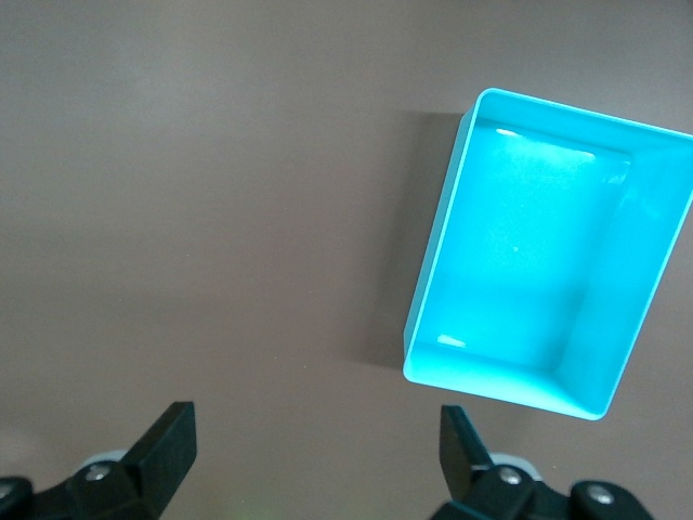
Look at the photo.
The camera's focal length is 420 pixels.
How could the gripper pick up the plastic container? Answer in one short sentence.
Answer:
Pinch one of its thin side walls at the rim and lift gently.
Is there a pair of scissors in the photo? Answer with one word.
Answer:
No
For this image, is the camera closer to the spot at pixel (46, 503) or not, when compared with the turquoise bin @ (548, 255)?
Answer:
Yes.
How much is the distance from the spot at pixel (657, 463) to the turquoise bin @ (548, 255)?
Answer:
35.8 cm.
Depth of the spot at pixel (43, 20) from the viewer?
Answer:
49.0 cm.
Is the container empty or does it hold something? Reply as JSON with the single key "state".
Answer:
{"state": "empty"}
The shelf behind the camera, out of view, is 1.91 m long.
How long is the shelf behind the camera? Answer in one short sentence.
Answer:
The shelf is 1.91 m long.
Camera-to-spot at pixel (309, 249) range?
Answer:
54.4 cm.
